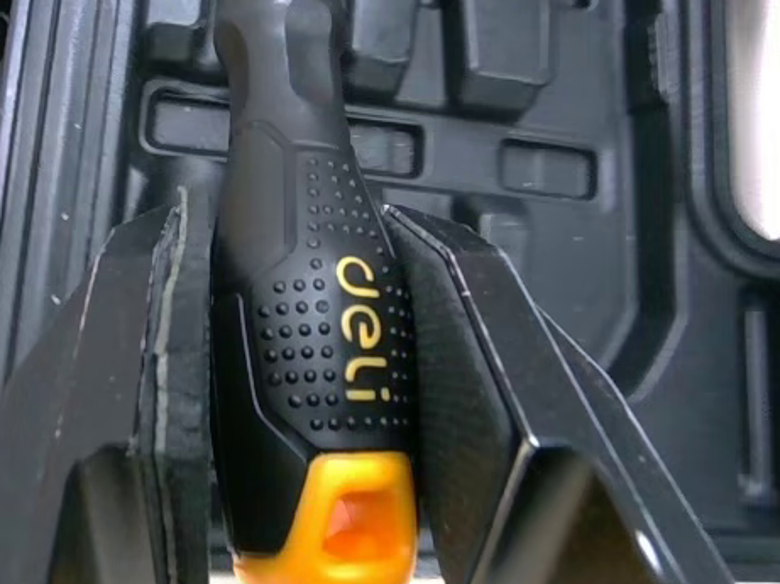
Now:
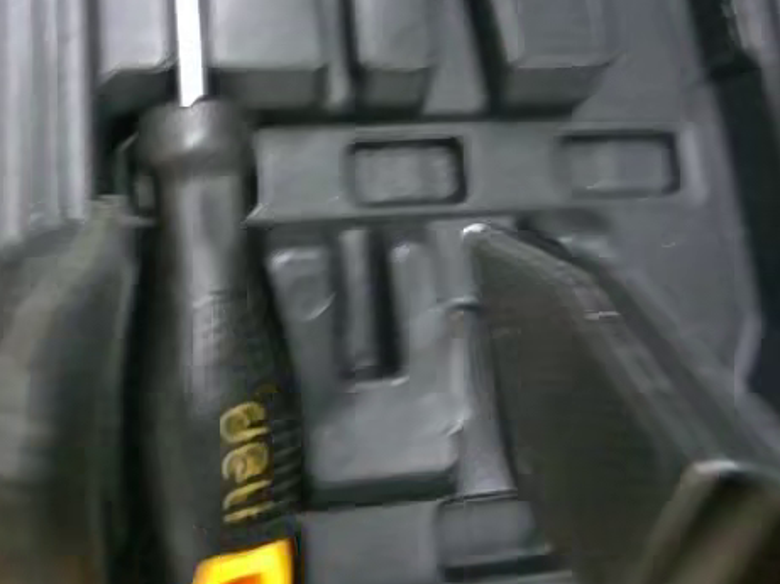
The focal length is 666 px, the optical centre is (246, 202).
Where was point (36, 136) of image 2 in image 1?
[88, 64]
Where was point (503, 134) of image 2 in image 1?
[456, 129]
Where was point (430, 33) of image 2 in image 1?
[410, 36]
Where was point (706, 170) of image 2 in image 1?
[613, 182]
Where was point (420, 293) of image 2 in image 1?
hidden
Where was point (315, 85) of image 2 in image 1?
hidden
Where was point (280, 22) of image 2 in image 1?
hidden
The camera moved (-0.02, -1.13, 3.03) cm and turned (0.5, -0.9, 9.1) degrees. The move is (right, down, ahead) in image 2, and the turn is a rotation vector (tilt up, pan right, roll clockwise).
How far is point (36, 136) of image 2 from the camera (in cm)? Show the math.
Match in image 1: (88, 64)
Lens distortion: small
Corrected for the turn = (88, 64) rotated by (-0.5, 0.9, -9.1) degrees = (80, 96)
Parallax in x = 80 − 36 = 44 px
Pixels from centre = 80 − 246 = -166 px
Depth = (focal length × move right − pixels from centre × move ahead) ÷ parallax = (666 × (-0.02) − (-166) × 3.03) ÷ 44 = (-13.32 − (-502.98)) ÷ 44 = 489.66 ÷ 44 = 11.1 cm
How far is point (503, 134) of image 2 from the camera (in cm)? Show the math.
Match in image 1: (456, 129)
Lens distortion: small
Corrected for the turn = (456, 129) rotated by (-0.5, 0.9, -9.1) degrees = (453, 101)
Parallax in x = 453 − 503 = -50 px
Pixels from centre = 453 − 246 = 207 px
Depth = (focal length × move right − pixels from centre × move ahead) ÷ parallax = (666 × (-0.02) − 207 × 3.03) ÷ (-50) = (-13.32 − 627.21) ÷ (-50) = -640.53 ÷ (-50) = 12.8 cm
